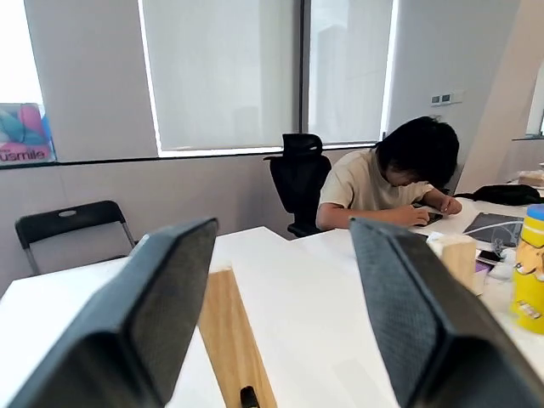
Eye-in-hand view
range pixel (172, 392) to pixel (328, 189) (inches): 34.5
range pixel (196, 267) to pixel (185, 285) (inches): 0.3
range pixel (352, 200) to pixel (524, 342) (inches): 23.5
